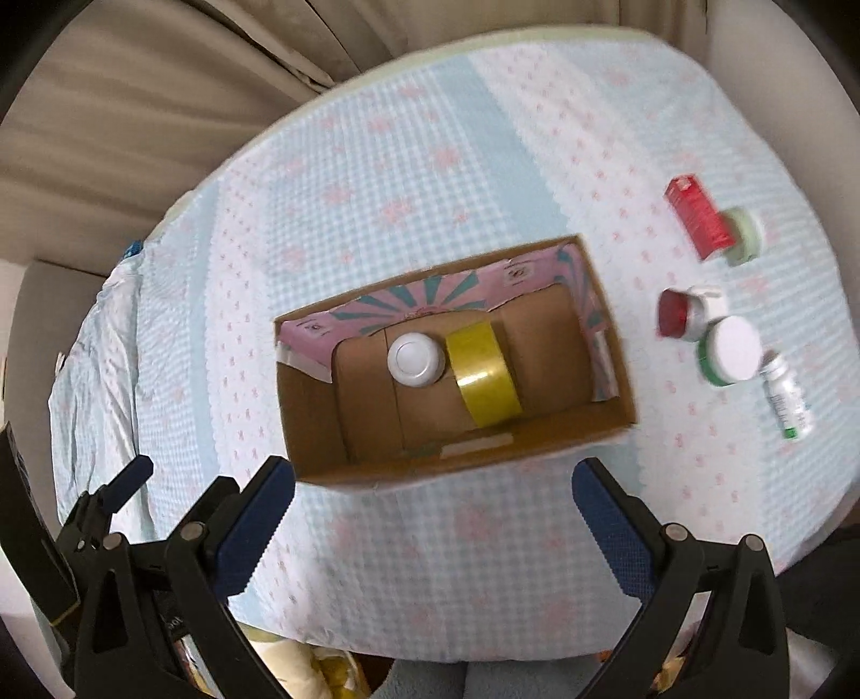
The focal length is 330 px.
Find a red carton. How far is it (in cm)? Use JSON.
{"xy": [697, 218], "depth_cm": 25.4}
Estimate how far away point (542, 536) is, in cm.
30.3
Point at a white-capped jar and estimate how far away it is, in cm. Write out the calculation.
Pixel: (415, 359)
Opposite edges: (416, 332), (416, 387)
Apparent size = 387 - 332 = 55 px
True size ~ 5.4 cm
Distance from the camera = focal length * true size / apparent size = 330 * 5.4 / 55 = 32.4 cm
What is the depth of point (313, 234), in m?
0.439
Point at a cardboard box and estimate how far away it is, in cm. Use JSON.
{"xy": [613, 344], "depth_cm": 23.2}
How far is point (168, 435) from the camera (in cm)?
50.4
